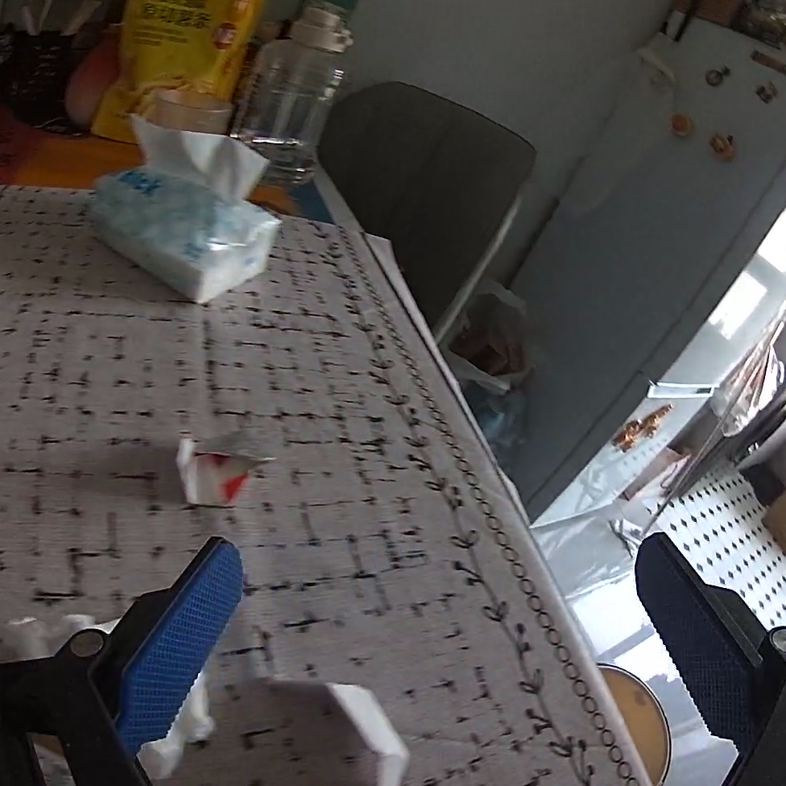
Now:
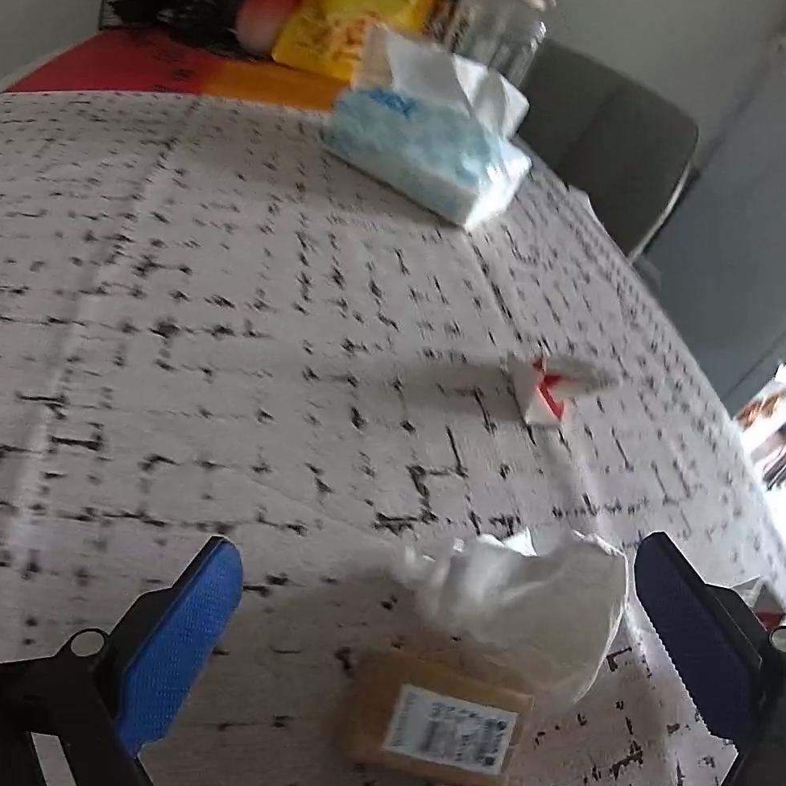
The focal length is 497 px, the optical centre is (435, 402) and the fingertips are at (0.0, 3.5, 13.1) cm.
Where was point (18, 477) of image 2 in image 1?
out of view
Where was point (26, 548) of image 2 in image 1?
out of view
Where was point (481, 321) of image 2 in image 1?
[179, 401]
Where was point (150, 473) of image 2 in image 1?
out of view
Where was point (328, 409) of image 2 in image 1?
[14, 499]
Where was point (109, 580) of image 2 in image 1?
out of view
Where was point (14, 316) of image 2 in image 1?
out of view
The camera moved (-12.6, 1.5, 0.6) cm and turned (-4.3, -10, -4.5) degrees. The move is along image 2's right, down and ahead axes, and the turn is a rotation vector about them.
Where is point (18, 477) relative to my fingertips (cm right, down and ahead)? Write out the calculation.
In image 1: out of view, so can't triangulate
Estimated depth ~ 12.3 cm
Right of the camera ~ -14.2 cm
Down from the camera ~ 2.6 cm
From the fingertips = (right, down, depth) - fingertips = (-14.2, 2.6, 12.3) - (0.0, 3.5, 13.1) = (-14.2, -0.9, -0.8) cm
Between the fingers? no
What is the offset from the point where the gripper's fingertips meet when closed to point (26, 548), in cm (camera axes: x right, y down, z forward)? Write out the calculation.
In image 1: out of view, so can't triangulate
Estimated depth ~ 11.2 cm
Right of the camera ~ -13.0 cm
Down from the camera ~ 4.6 cm
From the fingertips = (right, down, depth) - fingertips = (-13.0, 4.6, 11.2) - (0.0, 3.5, 13.1) = (-13.0, 1.1, -1.9) cm
Between the fingers? no
